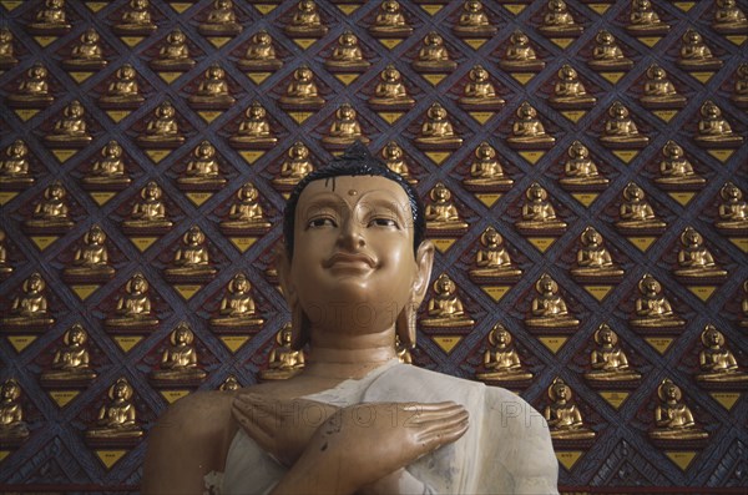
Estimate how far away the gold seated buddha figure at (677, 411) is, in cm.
444.9
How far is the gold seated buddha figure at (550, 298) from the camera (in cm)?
480.5
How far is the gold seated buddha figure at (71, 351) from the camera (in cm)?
466.0
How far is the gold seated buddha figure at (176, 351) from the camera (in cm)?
466.0
